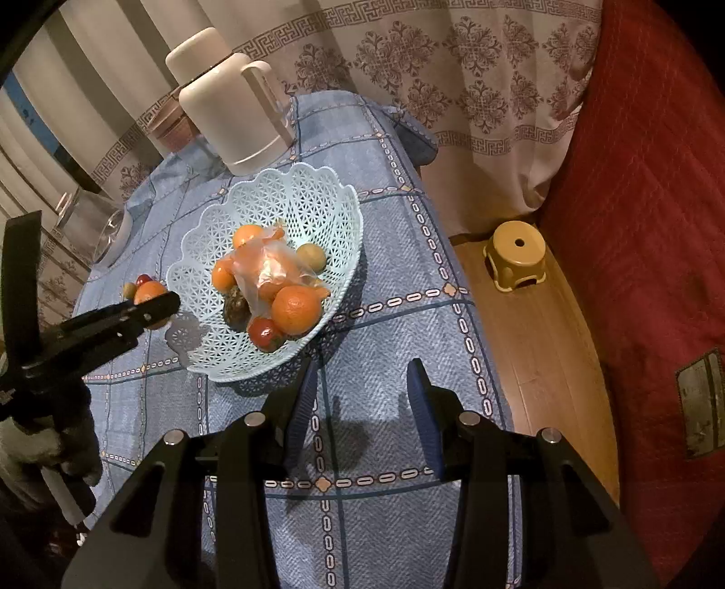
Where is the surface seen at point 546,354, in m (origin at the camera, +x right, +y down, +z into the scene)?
(0.620, 0.192, 0.761)

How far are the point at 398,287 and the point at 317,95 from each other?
0.457m

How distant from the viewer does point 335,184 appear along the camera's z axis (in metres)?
0.235

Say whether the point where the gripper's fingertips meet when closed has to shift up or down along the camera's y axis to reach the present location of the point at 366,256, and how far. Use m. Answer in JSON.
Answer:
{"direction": "up", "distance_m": 0.073}

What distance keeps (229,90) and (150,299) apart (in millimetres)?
292

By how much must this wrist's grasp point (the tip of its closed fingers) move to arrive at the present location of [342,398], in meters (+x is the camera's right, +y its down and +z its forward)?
(-0.014, 0.040, 0.070)

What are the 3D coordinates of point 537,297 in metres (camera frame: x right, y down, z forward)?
(0.632, 0.005, 0.850)

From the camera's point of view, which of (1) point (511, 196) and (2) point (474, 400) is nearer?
(2) point (474, 400)

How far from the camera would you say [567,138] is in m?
0.564

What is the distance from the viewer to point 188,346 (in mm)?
215

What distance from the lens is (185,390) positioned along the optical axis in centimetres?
24.4

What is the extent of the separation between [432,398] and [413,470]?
4.35 inches

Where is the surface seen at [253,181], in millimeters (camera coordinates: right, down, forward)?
(-117, -127, 273)

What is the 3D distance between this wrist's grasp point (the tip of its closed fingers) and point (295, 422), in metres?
0.053

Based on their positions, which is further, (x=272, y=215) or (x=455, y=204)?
(x=455, y=204)

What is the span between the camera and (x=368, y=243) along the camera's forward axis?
256 mm

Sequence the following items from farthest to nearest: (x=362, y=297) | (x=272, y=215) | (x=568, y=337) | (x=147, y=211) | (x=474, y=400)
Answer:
(x=568, y=337) > (x=147, y=211) > (x=272, y=215) > (x=362, y=297) > (x=474, y=400)

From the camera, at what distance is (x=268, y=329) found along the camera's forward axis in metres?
0.210

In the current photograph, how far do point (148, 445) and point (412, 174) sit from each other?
45.8cm

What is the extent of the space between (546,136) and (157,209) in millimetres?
997

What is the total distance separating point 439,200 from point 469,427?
853 millimetres

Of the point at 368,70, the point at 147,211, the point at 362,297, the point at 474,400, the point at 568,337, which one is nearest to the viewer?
the point at 474,400

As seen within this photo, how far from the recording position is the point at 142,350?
0.294m

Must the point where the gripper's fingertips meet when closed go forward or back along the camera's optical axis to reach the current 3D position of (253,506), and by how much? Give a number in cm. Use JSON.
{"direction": "back", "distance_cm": 8.5}

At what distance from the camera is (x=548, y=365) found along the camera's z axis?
744mm

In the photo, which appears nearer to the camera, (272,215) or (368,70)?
(272,215)

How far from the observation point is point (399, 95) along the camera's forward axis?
0.447 meters
